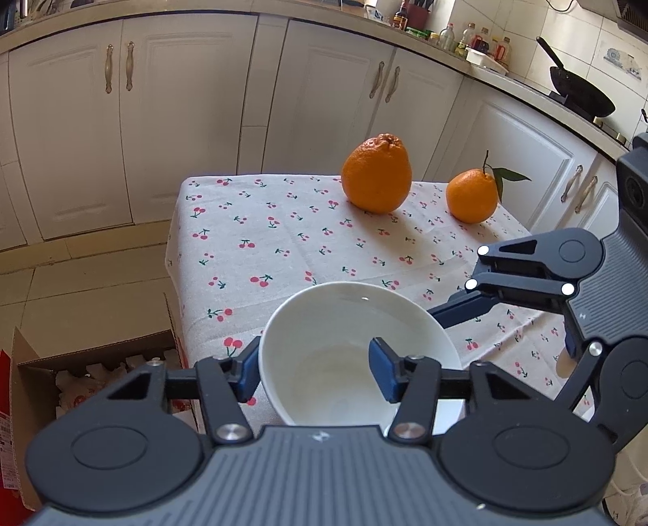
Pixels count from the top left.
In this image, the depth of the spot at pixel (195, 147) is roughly 32.0 in.
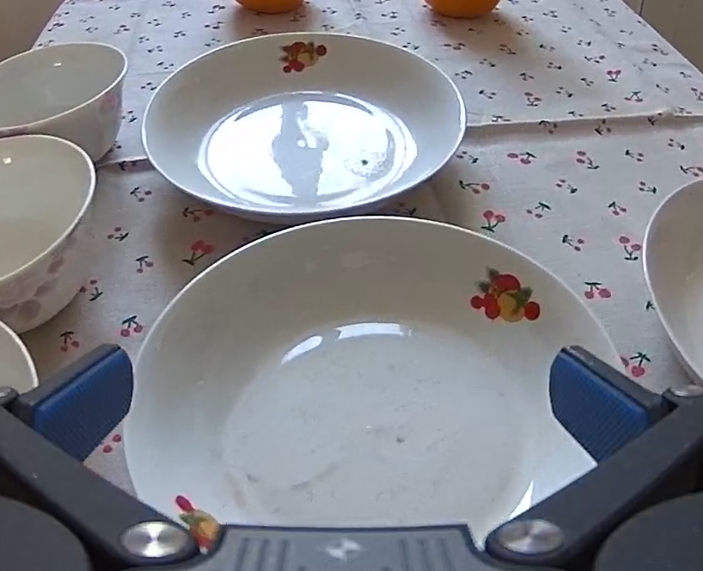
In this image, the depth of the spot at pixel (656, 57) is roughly 18.9 in.
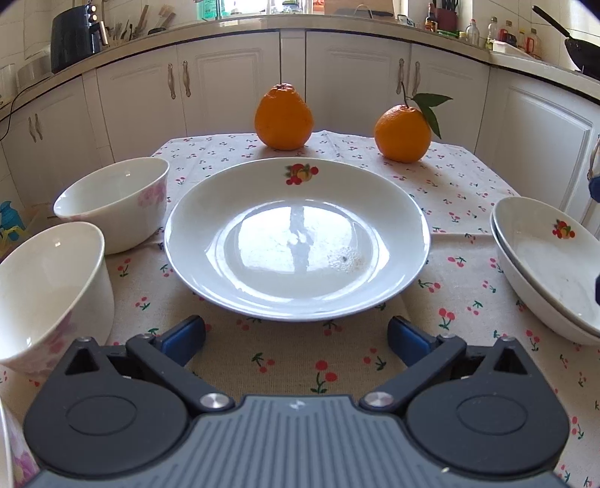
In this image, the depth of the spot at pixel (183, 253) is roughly 6.6 in.
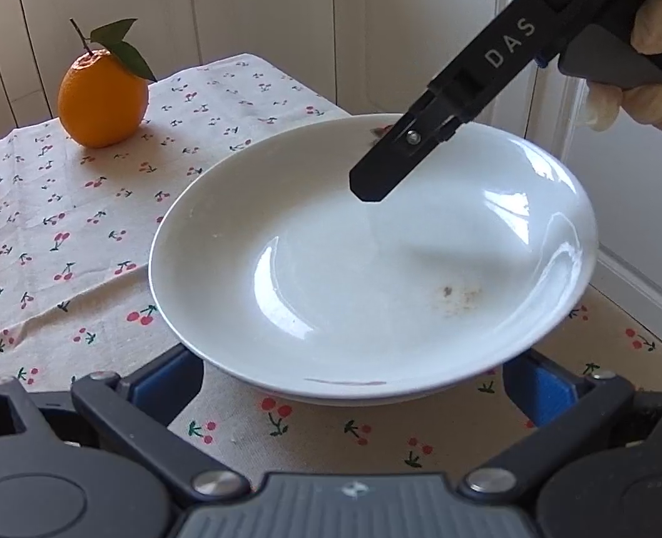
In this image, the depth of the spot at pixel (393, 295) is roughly 6.7 in.
